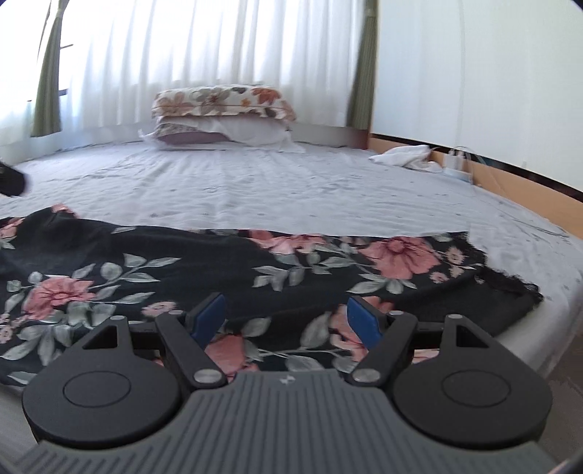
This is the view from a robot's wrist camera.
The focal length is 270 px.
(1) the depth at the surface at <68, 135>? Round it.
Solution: 1.31 m
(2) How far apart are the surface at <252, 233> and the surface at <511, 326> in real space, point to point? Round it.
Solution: 0.31 m
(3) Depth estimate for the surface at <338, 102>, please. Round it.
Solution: 1.73 m
